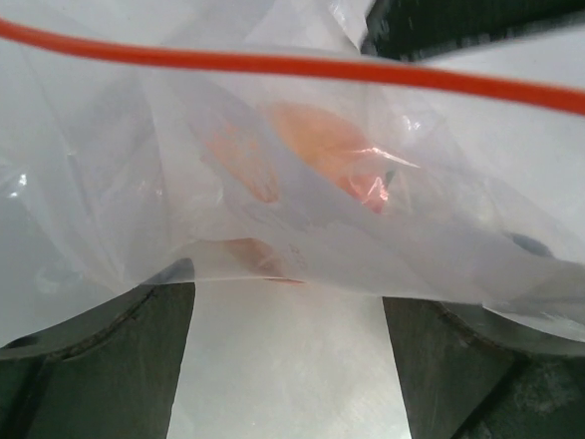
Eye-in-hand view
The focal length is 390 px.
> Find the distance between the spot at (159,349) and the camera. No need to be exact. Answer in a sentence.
Seen from the camera, the spot at (159,349) lies at a depth of 110 millimeters.
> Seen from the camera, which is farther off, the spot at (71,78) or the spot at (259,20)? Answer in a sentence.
Between the spot at (71,78) and the spot at (259,20), the object deeper in the scene is the spot at (259,20).
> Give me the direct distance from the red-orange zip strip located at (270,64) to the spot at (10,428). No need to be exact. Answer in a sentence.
A string stretched from the red-orange zip strip located at (270,64) to the spot at (10,428) would measure 196 millimeters.
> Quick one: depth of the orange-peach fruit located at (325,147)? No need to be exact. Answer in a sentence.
The orange-peach fruit located at (325,147) has a depth from the camera of 213 millimeters.
